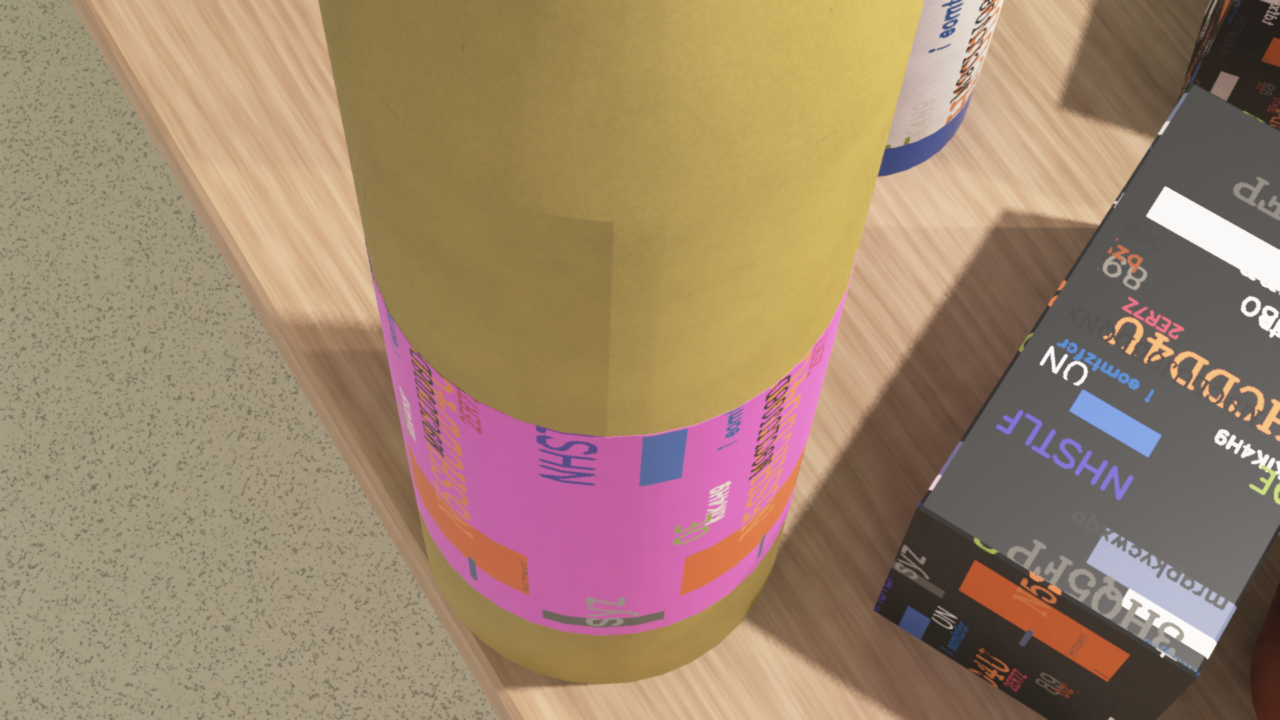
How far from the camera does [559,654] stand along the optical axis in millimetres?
480

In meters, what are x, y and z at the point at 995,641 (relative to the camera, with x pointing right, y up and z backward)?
(0.080, -0.064, -0.477)

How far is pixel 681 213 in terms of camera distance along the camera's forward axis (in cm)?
28.7

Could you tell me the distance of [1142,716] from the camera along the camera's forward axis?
1.514 feet

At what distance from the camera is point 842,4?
282 mm

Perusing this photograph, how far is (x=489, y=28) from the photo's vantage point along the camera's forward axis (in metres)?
0.273

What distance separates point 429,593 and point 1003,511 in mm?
155

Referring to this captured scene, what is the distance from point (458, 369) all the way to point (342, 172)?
212 millimetres

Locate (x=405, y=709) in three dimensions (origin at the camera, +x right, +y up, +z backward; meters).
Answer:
(-0.139, -0.207, -1.249)

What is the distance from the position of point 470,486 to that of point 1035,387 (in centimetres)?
12.9

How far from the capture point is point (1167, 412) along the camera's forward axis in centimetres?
45.2

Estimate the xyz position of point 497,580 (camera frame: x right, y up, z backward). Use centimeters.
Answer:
(-3.0, -4.7, -44.7)

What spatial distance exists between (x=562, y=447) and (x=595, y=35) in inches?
4.33

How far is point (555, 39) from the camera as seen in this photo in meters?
0.270

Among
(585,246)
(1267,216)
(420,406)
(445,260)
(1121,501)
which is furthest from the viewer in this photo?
(1267,216)

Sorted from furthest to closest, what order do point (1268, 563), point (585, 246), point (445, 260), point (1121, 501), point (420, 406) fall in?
point (1268, 563) → point (1121, 501) → point (420, 406) → point (445, 260) → point (585, 246)

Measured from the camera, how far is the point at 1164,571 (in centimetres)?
43.7

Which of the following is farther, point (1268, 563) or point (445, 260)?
point (1268, 563)

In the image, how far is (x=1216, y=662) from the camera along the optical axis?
1.656ft

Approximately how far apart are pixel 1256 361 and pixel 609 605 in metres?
0.150

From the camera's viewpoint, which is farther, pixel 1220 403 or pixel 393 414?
pixel 393 414

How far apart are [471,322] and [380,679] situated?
95.5 cm
